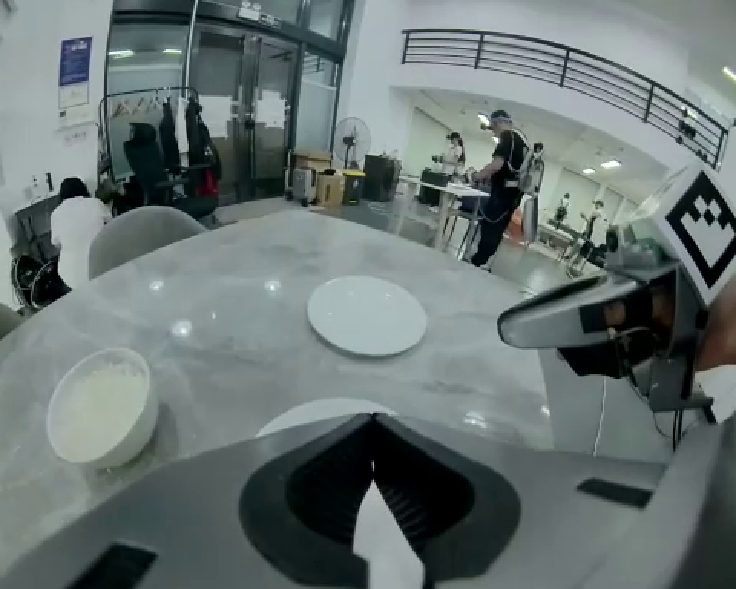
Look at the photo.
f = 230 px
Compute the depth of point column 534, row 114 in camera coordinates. approximately 2.96 metres
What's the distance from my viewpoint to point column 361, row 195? approximately 3.91 metres
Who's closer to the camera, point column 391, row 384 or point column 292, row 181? point column 391, row 384
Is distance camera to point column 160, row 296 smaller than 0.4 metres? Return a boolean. true
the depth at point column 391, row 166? approximately 3.69 metres
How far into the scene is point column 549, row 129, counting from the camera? approximately 3.18 metres
